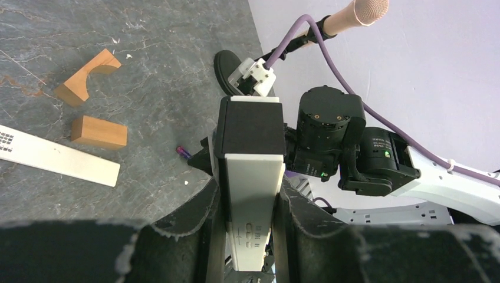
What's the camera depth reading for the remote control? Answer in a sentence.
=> I'd estimate 11.6 cm.
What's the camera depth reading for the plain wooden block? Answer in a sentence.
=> I'd estimate 27.4 cm.
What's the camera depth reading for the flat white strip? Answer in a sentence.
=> I'd estimate 25.5 cm.
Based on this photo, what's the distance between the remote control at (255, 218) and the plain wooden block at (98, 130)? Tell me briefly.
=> Roughly 23.7 cm.
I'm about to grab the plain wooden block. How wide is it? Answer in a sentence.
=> It measures about 3.1 cm.
